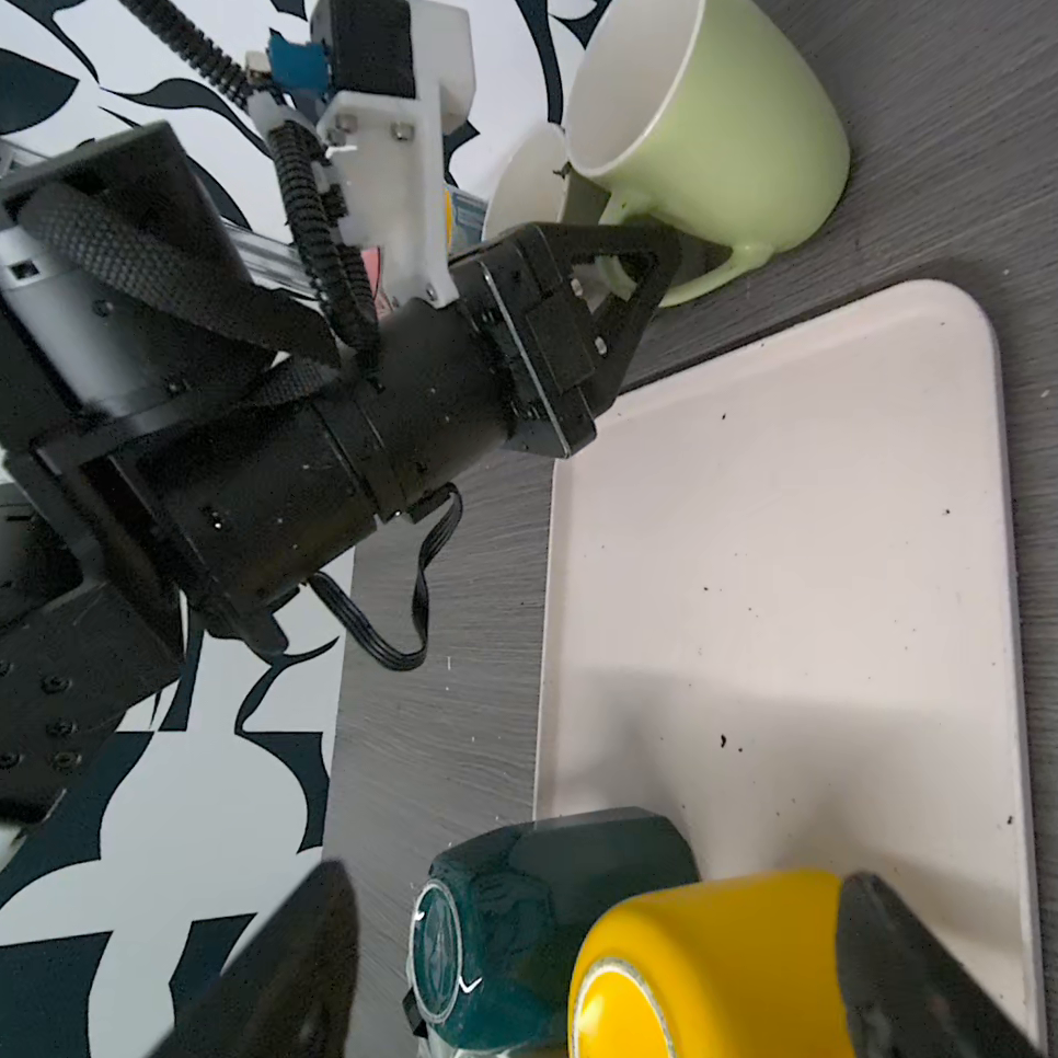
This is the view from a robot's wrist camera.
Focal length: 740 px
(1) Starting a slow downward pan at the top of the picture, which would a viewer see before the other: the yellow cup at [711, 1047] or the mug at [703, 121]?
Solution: the mug
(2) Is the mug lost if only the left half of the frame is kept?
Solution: yes
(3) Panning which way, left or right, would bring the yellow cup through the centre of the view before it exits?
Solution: right
